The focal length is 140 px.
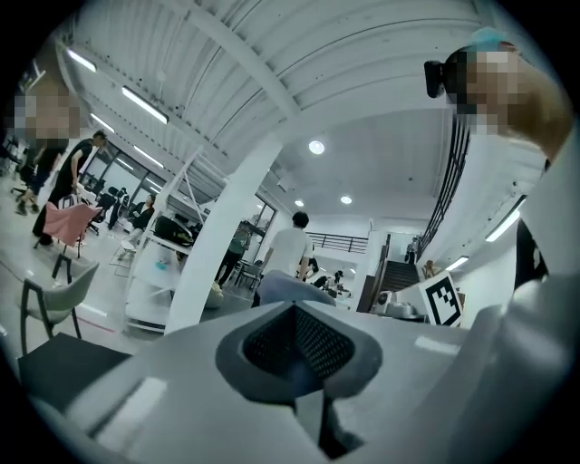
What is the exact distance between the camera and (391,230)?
582.6 cm

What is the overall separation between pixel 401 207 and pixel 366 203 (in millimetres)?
1610

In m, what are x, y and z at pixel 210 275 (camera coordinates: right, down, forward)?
(-0.747, 0.394, 1.120)

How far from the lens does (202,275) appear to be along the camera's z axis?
42.55 inches

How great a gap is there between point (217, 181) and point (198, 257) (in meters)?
0.91

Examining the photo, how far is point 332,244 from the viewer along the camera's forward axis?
266.76 inches

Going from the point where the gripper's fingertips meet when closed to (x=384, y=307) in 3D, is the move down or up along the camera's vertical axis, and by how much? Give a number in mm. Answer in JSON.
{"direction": "down", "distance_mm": 45}

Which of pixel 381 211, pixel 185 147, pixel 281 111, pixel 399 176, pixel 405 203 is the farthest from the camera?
pixel 381 211

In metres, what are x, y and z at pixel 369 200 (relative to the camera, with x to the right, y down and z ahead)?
(3.483, -1.465, 5.605)

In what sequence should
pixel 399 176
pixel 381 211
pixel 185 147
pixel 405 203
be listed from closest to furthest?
pixel 185 147, pixel 399 176, pixel 405 203, pixel 381 211

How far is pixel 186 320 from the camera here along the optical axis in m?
0.95

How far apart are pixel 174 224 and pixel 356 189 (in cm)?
599.3

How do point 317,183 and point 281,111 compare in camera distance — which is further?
point 317,183

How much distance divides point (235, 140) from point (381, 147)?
151.39 inches

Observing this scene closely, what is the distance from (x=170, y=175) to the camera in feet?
13.46

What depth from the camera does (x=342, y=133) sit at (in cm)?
332.1

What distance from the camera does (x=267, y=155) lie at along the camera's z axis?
4.778 ft

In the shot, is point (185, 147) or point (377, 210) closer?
point (185, 147)

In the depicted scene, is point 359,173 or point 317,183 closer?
point 359,173

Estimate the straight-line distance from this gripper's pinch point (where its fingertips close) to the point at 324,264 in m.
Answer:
7.10

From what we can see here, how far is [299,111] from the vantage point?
1259 millimetres

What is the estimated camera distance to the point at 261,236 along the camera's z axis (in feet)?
25.01

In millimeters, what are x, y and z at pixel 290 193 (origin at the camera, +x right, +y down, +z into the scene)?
(-84, -2180, 7318)

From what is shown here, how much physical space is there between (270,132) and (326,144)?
3220 millimetres

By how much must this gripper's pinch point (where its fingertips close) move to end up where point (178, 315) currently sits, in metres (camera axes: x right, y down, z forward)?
(-1.038, 0.702, 0.811)

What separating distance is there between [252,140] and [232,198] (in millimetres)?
1368

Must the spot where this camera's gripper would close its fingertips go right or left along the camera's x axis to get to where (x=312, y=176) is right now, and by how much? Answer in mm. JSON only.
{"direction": "right", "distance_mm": 848}
